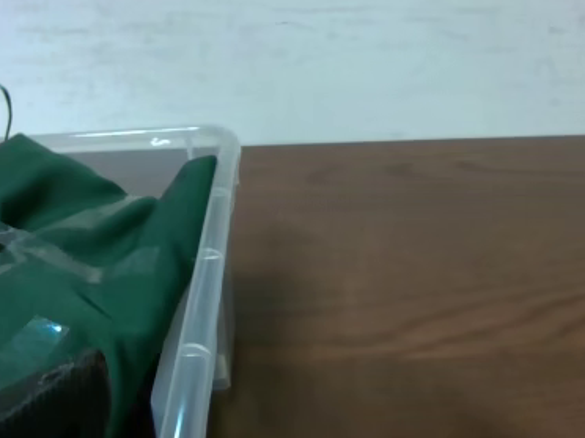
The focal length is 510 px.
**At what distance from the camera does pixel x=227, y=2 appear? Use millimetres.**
Close to 541 mm.

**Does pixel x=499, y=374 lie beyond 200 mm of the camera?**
Yes

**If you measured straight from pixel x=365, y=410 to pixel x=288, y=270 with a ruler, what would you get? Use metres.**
Close to 0.145 m.

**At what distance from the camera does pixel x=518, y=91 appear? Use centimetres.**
Close to 57.5 cm.

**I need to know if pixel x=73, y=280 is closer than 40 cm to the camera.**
Yes

